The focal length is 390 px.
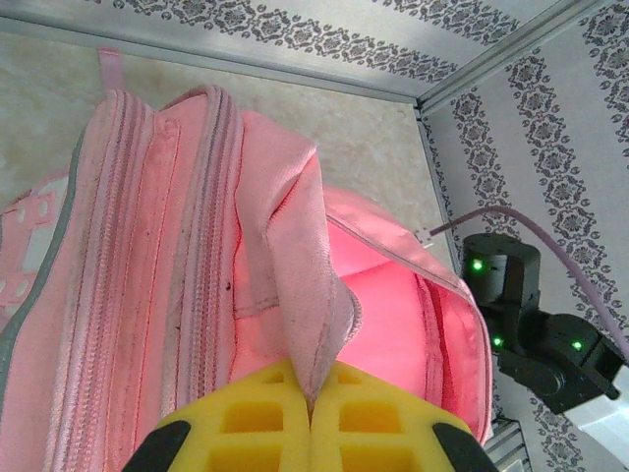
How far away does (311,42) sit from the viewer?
2.106 feet

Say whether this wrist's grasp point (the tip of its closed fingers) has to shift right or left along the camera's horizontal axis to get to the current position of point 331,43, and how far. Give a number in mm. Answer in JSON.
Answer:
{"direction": "right", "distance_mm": 40}

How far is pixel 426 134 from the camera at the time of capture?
0.88m

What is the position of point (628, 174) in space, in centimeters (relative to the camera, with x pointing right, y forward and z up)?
(52.1, 62.2, 10.5)

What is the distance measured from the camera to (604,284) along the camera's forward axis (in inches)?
25.90

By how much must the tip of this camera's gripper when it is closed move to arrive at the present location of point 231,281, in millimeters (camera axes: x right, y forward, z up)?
(-24, 22, 22)

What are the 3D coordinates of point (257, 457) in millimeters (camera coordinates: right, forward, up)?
(-8, 60, -34)

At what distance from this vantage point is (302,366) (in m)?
0.08

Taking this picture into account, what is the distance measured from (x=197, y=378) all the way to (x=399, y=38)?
720mm

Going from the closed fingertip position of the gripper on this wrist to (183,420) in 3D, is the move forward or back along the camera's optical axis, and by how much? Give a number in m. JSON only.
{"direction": "back", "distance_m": 0.029}

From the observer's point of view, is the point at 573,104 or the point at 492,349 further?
the point at 573,104

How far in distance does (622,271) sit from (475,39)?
1.606 feet

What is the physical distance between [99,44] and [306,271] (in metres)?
0.57

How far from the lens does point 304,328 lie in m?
0.08

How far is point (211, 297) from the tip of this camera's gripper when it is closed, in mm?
40

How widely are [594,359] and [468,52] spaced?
2.131ft

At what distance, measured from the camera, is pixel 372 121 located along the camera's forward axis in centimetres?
77.4

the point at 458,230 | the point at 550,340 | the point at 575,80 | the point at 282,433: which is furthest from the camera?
the point at 458,230

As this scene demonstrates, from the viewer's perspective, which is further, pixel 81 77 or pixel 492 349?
pixel 81 77

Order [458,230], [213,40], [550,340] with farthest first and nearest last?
[458,230] > [213,40] > [550,340]

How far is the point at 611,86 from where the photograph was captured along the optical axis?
2.068ft

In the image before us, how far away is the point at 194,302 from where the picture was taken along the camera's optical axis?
0.12 m

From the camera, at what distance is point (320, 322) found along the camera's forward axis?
0.265 ft

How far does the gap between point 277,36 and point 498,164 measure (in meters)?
0.51

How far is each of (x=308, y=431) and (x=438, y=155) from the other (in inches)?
36.78

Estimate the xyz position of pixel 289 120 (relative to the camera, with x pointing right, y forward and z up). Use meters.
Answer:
(-0.032, 0.656, 0.201)

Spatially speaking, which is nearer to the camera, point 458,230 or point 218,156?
point 218,156
